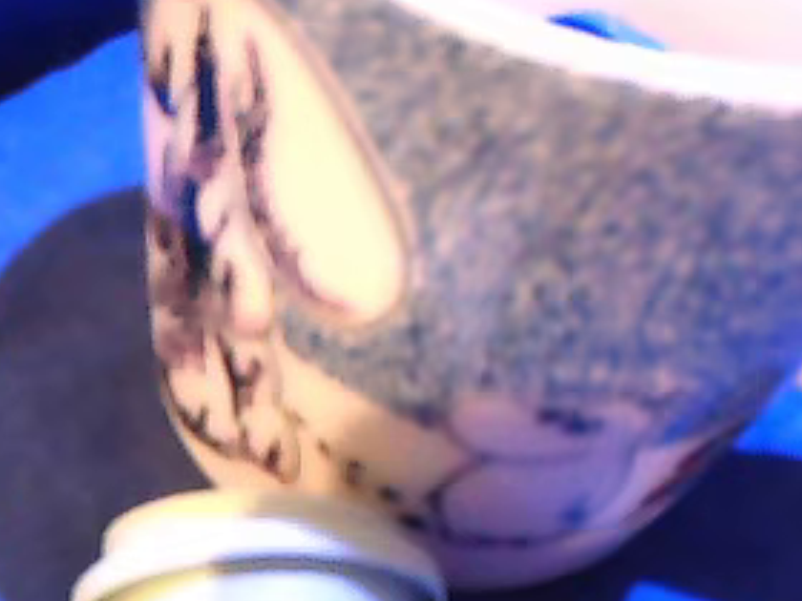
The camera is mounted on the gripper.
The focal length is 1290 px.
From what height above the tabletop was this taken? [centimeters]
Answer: 13.1cm
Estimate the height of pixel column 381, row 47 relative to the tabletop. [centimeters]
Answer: 7.3cm
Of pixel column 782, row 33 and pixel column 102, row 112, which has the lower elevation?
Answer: pixel column 102, row 112
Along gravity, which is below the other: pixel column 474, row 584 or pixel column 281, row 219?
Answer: pixel column 474, row 584
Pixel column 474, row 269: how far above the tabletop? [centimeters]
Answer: 5.6cm
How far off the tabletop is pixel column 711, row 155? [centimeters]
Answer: 7.3cm
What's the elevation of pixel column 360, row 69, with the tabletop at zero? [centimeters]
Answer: 7.0cm
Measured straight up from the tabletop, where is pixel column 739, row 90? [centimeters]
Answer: 7.7cm
